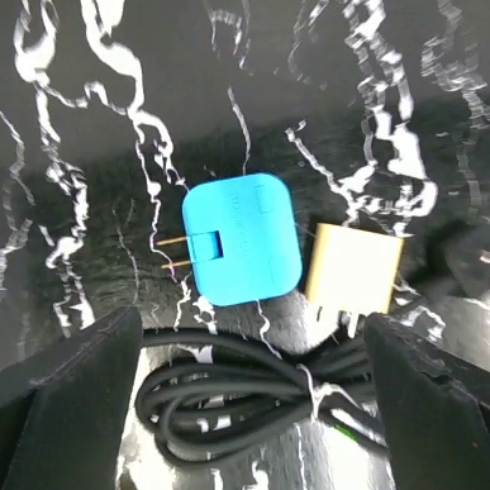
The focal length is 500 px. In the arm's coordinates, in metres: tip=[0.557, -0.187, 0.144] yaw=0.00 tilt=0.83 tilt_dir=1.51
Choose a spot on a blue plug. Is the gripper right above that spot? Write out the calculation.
Blue plug: pixel (239, 239)
Spot straight below the gripper: (240, 289)
Error right in the image: about -0.001 m
Error up in the image: about 0.025 m
Image right, in the arm's axes = (cos(yaw), sin(yaw)) = (cos(0.00), sin(0.00)) = (1.000, 0.000)
Image up, in the arm's axes = (-sin(yaw), cos(yaw)) = (0.000, 1.000)
Move = error right * image right + error up * image up = -0.001 * (1.000, 0.000) + 0.025 * (0.000, 1.000) = (-0.001, 0.025) m
Goal = tip + move = (0.557, -0.187) + (-0.001, 0.025) = (0.556, -0.162) m
Distance to move = sqrt((-0.001)^2 + 0.025^2) = 0.025 m
Lined up (within 0.02 m)? 0.025 >= 0.02, so no
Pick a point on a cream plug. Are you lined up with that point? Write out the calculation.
Cream plug: pixel (352, 269)
Spot straight below the gripper: (240, 289)
Error right in the image: about 0.057 m
Error up in the image: about 0.011 m
Image right, in the arm's axes = (cos(yaw), sin(yaw)) = (cos(0.00), sin(0.00)) = (1.000, 0.000)
Image up, in the arm's axes = (-sin(yaw), cos(yaw)) = (0.000, 1.000)
Move = error right * image right + error up * image up = 0.057 * (1.000, 0.000) + 0.011 * (0.000, 1.000) = (0.057, 0.011) m
Goal = tip + move = (0.557, -0.187) + (0.057, 0.011) = (0.614, -0.176) m
Distance to move = sqrt(0.057^2 + 0.011^2) = 0.058 m
Lined up (within 0.02 m)? 0.058 >= 0.02, so no
